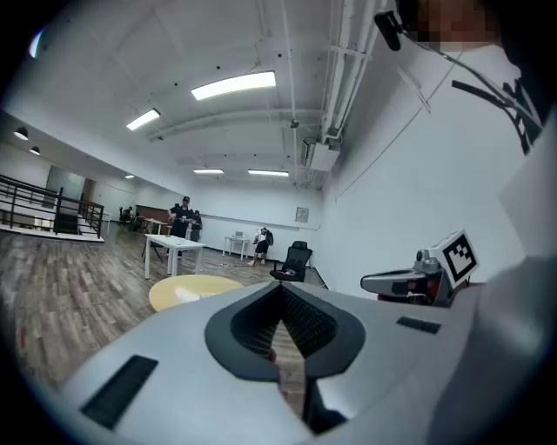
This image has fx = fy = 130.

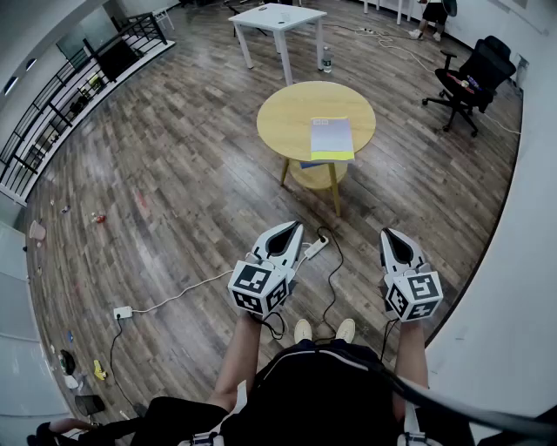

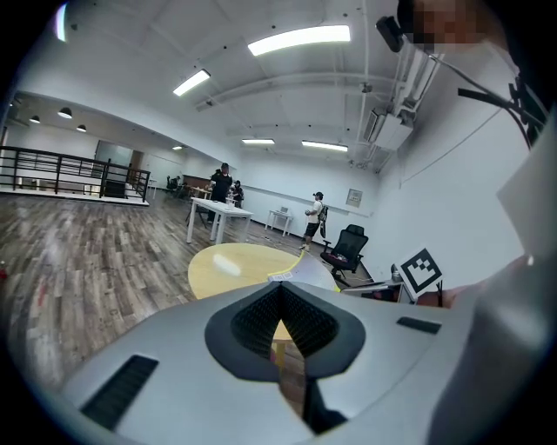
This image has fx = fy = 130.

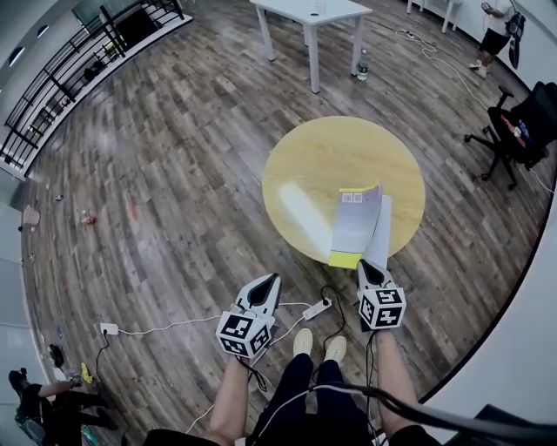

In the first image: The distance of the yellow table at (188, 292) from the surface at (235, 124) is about 3.22 metres.
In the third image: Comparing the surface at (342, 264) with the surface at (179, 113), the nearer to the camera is the surface at (342, 264).
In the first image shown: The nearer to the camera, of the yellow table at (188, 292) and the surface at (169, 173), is the yellow table at (188, 292).
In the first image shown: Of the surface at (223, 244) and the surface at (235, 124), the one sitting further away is the surface at (223, 244).
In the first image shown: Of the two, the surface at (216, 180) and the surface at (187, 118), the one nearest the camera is the surface at (187, 118).
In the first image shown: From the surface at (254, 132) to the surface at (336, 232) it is 3.13 metres.
